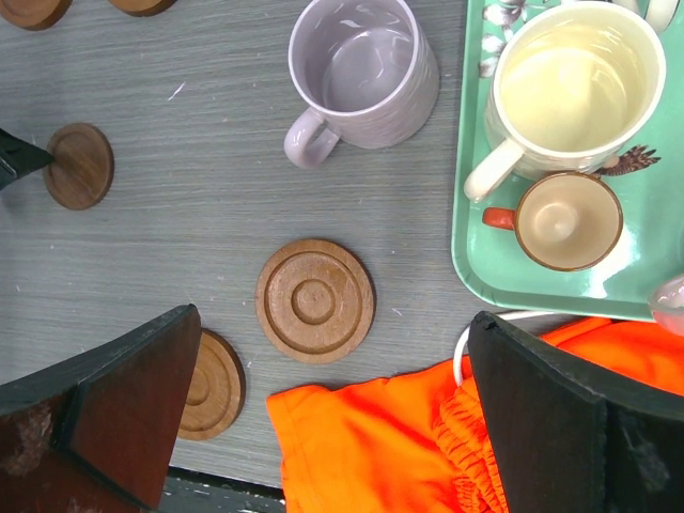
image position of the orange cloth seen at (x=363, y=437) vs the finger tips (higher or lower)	lower
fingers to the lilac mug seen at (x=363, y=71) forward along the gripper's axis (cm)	29.0
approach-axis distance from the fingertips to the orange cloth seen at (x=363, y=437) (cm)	5.3
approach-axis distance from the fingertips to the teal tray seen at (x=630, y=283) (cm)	12.2
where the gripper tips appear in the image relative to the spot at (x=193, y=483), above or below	above
